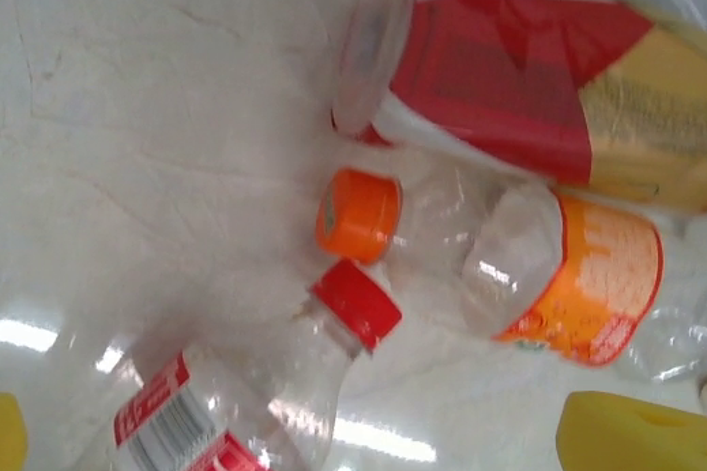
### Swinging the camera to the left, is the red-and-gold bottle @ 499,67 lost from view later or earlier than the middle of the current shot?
earlier

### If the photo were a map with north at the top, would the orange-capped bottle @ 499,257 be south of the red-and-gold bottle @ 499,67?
yes

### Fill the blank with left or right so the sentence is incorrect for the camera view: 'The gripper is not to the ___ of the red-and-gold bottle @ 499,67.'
left

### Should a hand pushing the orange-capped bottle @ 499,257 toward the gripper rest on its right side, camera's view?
yes

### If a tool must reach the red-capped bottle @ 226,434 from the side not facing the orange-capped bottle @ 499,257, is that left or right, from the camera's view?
left

